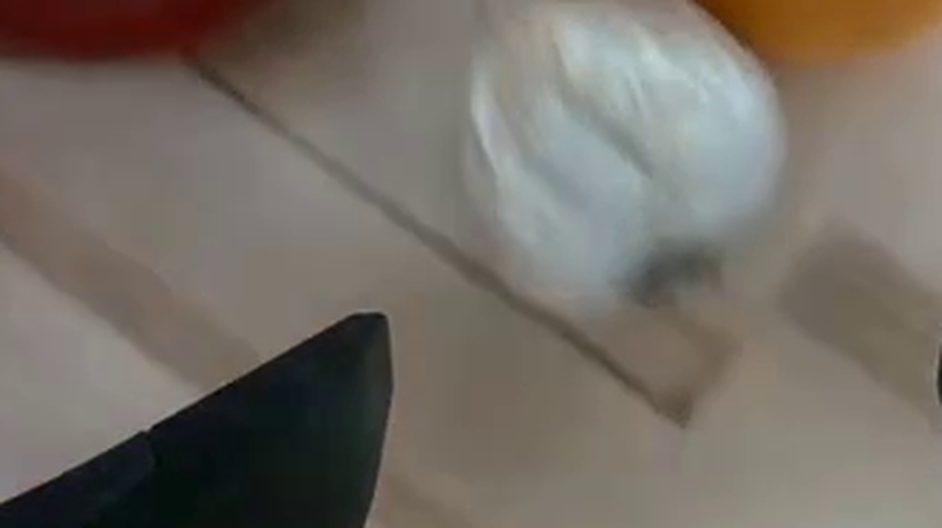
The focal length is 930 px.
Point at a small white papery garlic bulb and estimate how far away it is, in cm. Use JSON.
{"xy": [622, 166], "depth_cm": 11.2}
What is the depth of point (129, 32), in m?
0.117
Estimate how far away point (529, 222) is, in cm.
11.5
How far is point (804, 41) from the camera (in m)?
0.124
